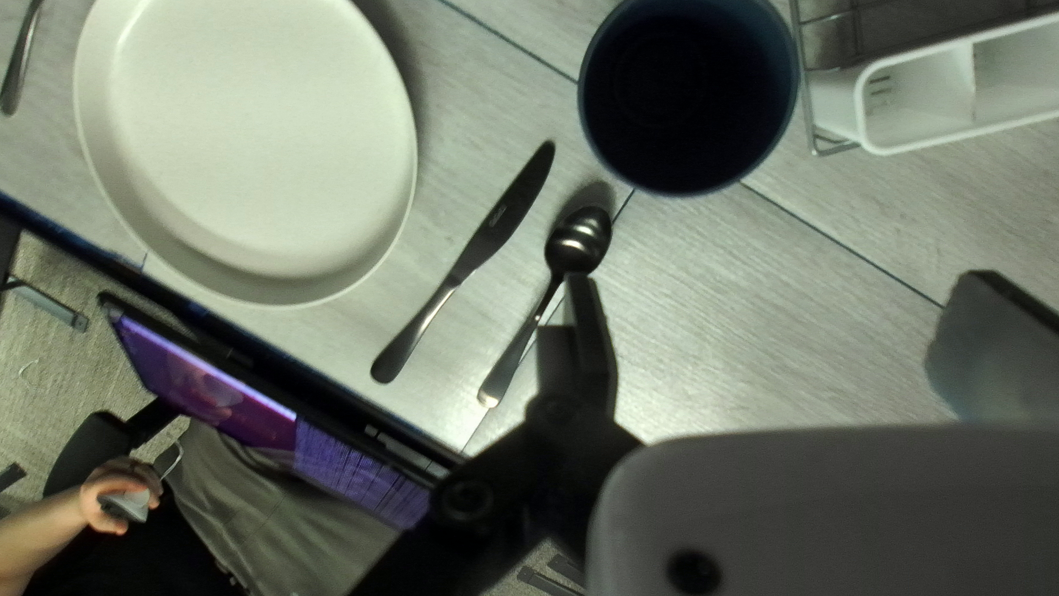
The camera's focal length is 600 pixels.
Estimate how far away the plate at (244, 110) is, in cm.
44.3
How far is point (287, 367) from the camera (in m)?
0.509
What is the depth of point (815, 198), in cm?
39.6
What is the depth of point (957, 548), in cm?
6.9
